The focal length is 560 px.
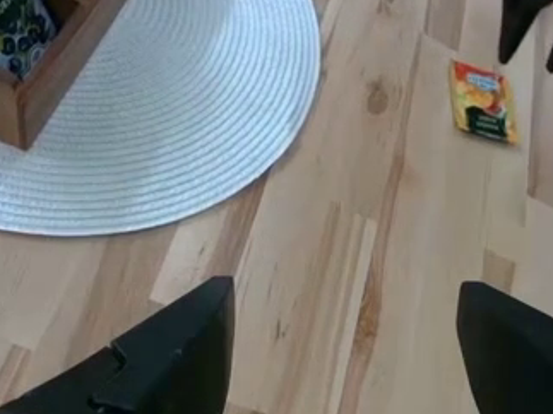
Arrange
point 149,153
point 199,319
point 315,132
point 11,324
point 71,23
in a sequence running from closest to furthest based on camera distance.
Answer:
point 199,319 → point 11,324 → point 71,23 → point 149,153 → point 315,132

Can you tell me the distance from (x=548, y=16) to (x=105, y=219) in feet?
1.763

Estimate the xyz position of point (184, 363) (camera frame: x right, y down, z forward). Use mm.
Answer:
(-12, 21, 73)

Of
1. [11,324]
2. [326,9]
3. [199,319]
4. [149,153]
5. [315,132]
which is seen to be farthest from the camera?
[326,9]

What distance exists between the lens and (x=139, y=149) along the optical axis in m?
0.367

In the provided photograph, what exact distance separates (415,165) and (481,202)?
0.221ft

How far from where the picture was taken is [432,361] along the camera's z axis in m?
0.379

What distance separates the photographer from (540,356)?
75mm

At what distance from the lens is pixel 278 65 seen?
1.424ft

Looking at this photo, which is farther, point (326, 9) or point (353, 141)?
point (326, 9)

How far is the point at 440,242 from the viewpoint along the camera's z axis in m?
0.423

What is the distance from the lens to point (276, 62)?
43.5cm

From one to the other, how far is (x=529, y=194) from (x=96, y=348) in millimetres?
376

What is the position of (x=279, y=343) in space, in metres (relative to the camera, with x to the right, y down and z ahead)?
(0.003, 0.085, 0.348)

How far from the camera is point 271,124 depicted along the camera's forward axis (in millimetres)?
409

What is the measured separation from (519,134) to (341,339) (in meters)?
0.283

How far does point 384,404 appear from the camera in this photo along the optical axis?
355 mm

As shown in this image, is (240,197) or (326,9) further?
(326,9)

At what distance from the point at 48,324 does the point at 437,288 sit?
0.262m

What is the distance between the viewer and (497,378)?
88mm

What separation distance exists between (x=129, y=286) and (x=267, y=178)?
0.121 metres

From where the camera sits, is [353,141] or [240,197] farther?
[353,141]

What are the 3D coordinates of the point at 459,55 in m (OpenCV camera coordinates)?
(0.176, -0.145, 0.521)
